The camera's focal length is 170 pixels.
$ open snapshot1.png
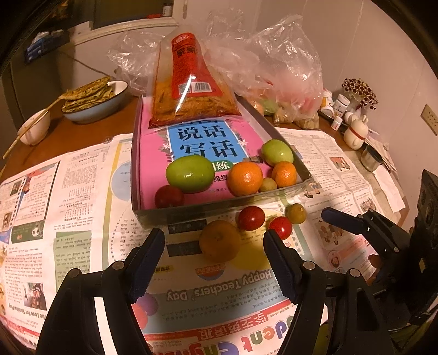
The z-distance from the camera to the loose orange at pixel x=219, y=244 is 14.5 cm.
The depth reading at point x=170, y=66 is 26.5 cm.
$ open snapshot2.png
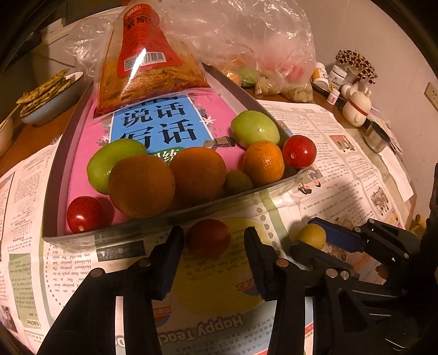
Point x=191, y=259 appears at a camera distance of 11.8 cm.
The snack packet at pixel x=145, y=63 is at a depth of 17.1 cm.
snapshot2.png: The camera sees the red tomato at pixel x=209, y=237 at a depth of 10.4 cm.
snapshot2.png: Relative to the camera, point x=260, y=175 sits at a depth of 12.4 cm.
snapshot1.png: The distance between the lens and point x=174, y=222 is 17.9 cm.
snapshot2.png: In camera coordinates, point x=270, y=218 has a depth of 14.4 cm.
